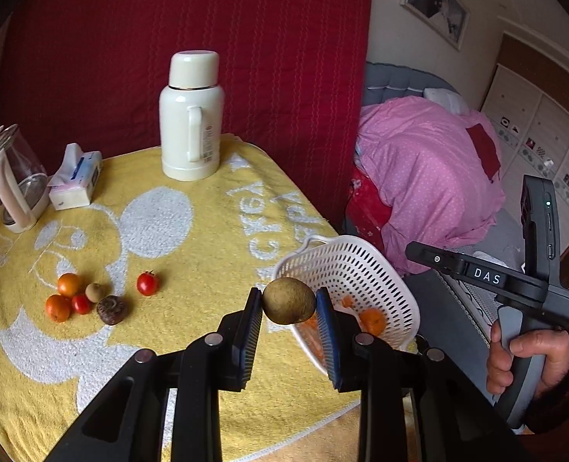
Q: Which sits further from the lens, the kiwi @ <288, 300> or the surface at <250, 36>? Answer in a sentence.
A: It's the surface at <250, 36>.
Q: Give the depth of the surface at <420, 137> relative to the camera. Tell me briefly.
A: Around 1.012 meters.
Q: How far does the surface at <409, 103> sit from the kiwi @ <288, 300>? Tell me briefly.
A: About 1.631 meters, straight-line.
